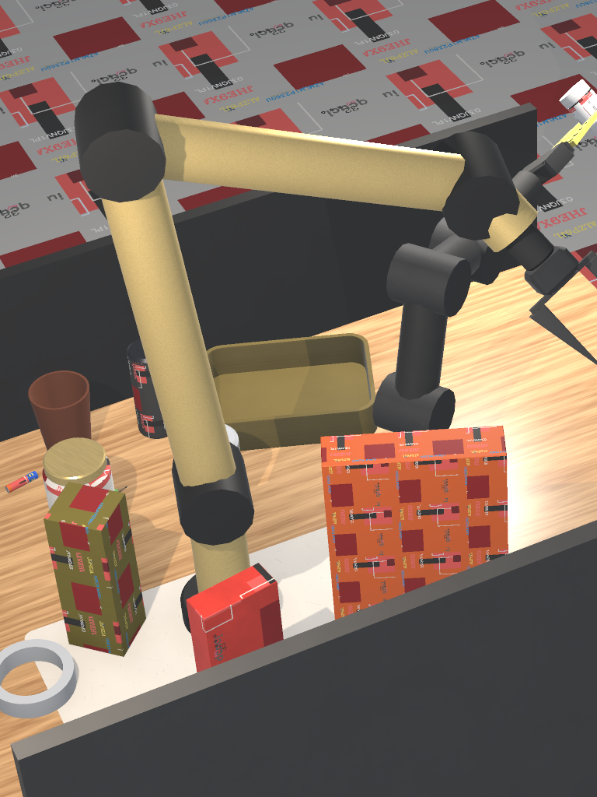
[request] Tell me how far into the scene the box at [96, 568] sits, measured from the camera. Reply in plain English.
[reply] It's roughly 7.8 feet from the lens.
[request] From this vantage point, how far off is pixel [295, 414]? Reply in plain English.
[reply] The camera is 8.9 feet from pixel [295, 414].
[request] From this vantage point, how far off is the battery at [21, 482]? Reply in plain English.
[reply] I'd say 8.8 feet.
